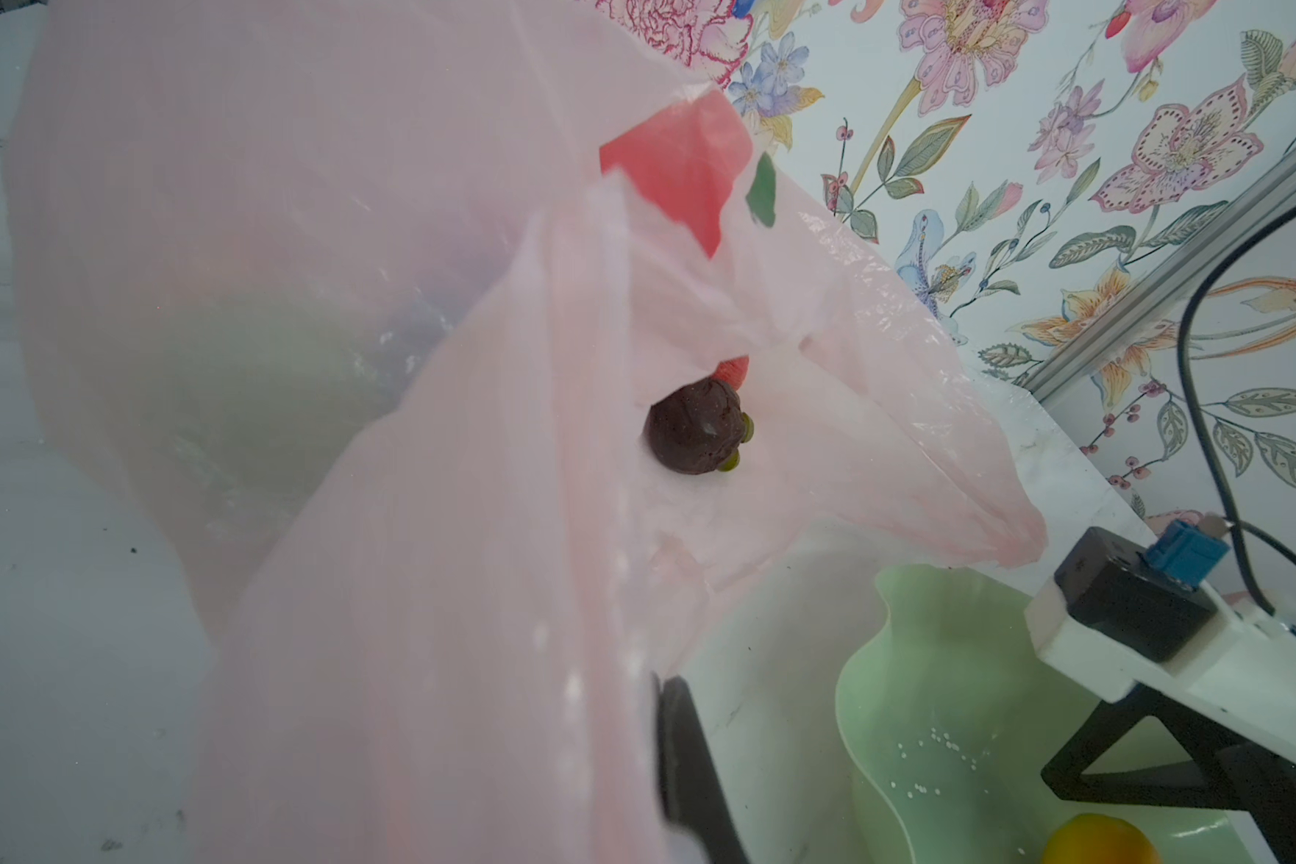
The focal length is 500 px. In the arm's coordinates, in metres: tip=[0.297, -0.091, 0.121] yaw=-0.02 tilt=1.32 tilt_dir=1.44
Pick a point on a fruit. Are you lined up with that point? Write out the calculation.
Fruit: at (1098, 850)
Spot straight below the gripper: (516, 840)
Gap right in the picture: about 0.231 m
Gap up in the picture: about 0.005 m (measured in the arm's xy plane; from this camera angle, the point appears below the landing spot)
Picture right, in the arm's axes = (cos(yaw), sin(yaw)) = (cos(-0.02), sin(-0.02)) = (1.000, -0.020)
Picture up, in the arm's axes = (-sin(yaw), cos(yaw)) = (0.020, 1.000)
Move = gap right * picture right + gap up * picture up = 0.231 * (1.000, -0.020) + 0.005 * (0.020, 1.000) = (0.231, 0.000) m
Goal = tip + move = (0.297, -0.091) + (0.231, 0.000) = (0.528, -0.091) m
Distance to move = sqrt(0.231^2 + 0.000^2) = 0.231 m
Lined up (within 0.02 m)? 0.231 >= 0.02, so no
